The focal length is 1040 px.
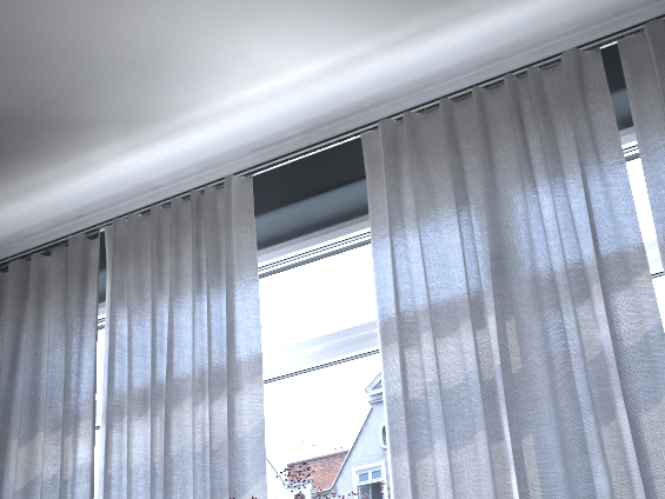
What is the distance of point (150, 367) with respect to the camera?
3663 millimetres

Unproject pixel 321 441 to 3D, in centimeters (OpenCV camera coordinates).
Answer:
(-4, 68, 365)

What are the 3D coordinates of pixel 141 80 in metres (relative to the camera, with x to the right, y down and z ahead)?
(-0.65, -0.58, 3.65)

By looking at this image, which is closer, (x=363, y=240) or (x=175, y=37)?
(x=175, y=37)

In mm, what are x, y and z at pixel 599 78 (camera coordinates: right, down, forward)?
(823, -525, 3243)

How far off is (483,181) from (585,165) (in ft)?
1.13

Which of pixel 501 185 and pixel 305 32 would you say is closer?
pixel 501 185

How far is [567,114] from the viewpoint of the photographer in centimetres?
326

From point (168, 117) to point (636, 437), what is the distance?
2050 mm

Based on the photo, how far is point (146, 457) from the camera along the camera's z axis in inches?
138

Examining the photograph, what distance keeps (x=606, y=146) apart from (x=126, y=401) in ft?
6.01

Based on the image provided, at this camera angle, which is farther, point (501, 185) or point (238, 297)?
point (238, 297)

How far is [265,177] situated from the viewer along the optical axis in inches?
157

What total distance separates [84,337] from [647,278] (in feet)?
6.86

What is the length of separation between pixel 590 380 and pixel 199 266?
1.51 m

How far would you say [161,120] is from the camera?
3.86m

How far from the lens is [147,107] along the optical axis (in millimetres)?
3786

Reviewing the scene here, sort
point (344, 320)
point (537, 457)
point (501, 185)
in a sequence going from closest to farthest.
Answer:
point (537, 457)
point (501, 185)
point (344, 320)

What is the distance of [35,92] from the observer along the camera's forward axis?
3675 mm

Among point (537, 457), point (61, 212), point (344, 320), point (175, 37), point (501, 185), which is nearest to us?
point (537, 457)

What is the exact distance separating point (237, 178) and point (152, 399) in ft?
2.78

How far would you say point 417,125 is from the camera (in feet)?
11.5

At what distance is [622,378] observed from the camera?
2.76 metres
